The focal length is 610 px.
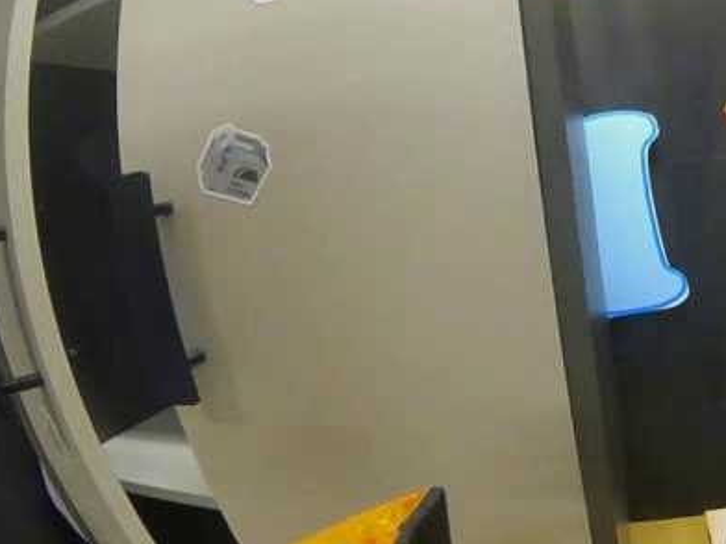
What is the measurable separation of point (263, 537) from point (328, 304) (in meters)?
0.203

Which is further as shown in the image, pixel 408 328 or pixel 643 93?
pixel 643 93

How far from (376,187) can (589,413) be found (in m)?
0.177

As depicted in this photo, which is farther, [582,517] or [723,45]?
[723,45]

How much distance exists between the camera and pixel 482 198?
11.15 inches

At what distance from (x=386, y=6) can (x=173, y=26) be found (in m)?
0.129

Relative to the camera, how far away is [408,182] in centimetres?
29.1

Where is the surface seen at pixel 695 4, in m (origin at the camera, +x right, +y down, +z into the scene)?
(0.481, -0.484, 0.719)

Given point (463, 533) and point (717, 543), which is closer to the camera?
point (463, 533)

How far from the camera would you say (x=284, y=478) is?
1.158ft

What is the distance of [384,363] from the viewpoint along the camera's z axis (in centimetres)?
31.5

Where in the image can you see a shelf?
[158,456]

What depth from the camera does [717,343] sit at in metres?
0.715

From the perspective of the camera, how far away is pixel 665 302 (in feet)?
2.267

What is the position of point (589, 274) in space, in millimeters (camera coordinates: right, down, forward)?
(122, 2, 302)

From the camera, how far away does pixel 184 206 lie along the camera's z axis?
0.324 metres

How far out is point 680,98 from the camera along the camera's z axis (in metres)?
0.726

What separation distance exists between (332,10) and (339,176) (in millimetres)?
100
